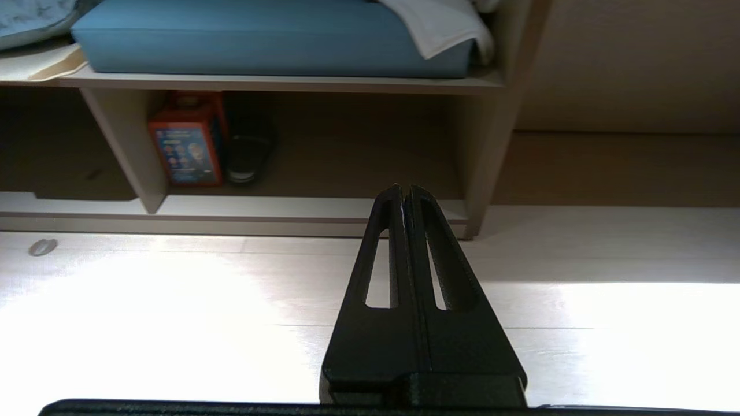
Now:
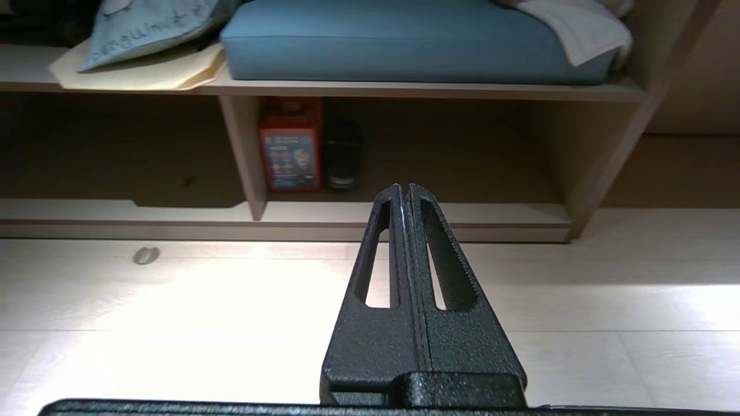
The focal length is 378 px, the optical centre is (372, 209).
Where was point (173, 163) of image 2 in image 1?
[84, 157]
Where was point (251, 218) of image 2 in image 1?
[145, 211]
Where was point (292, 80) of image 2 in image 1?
[151, 73]
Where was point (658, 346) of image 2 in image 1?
[534, 343]
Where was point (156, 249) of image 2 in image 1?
[54, 241]
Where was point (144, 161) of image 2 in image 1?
[57, 154]
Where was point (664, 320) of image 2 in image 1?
[547, 317]
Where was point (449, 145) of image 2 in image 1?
[364, 141]
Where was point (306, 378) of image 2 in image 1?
[172, 369]
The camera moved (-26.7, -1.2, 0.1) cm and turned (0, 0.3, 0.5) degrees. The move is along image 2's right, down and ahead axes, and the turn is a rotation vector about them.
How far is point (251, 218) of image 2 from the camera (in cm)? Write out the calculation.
In image 1: (145, 211)
Lens distortion: small
With the camera's turn undone = (145, 211) rotated by (0, -0.3, -0.5) degrees = (142, 213)
Parallax in x = 142 − 251 = -109 px
Pixels from centre = 142 − 372 = -230 px
Depth = (focal length × move right − pixels from centre × move ahead) ÷ parallax = (378 × (-26.7) − (-230) × 0.1) ÷ (-109) = (-10092.6 − (-23)) ÷ (-109) = -10069.6 ÷ (-109) = 92.4 cm
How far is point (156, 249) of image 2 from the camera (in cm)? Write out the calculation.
In image 1: (54, 241)
Lens distortion: small
With the camera's turn undone = (54, 241) rotated by (0, -0.3, -0.5) degrees = (51, 244)
Parallax in x = 51 − 156 = -105 px
Pixels from centre = 51 − 372 = -321 px
Depth = (focal length × move right − pixels from centre × move ahead) ÷ parallax = (378 × (-26.7) − (-321) × 0.1) ÷ (-105) = (-10092.6 − (-32.1)) ÷ (-105) = -10060.5 ÷ (-105) = 95.8 cm
